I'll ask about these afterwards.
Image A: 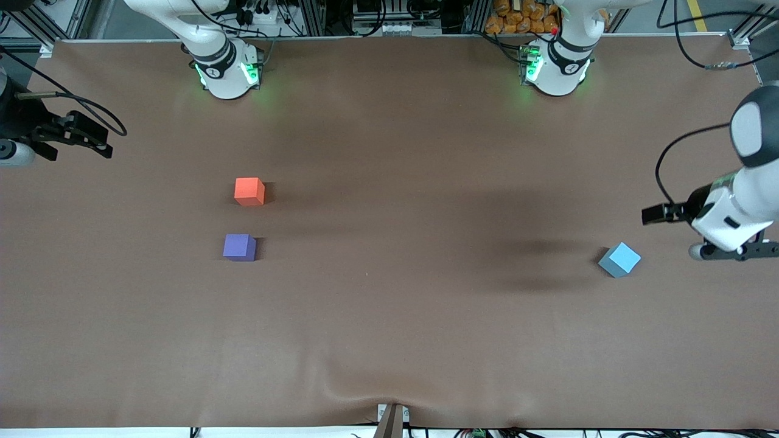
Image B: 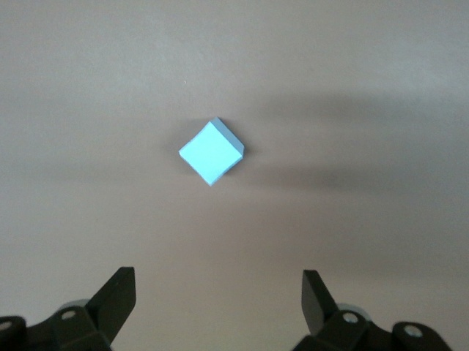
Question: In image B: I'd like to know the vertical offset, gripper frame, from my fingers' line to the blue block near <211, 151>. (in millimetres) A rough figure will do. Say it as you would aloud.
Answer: Seventy-nine millimetres up

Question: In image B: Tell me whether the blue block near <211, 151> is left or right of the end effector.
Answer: Left

